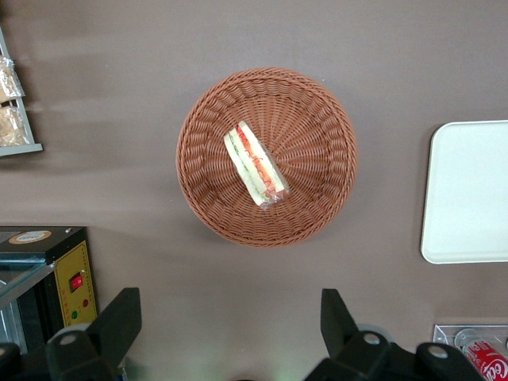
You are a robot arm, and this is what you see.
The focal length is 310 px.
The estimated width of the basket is 29 cm.
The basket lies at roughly 52 cm from the camera.
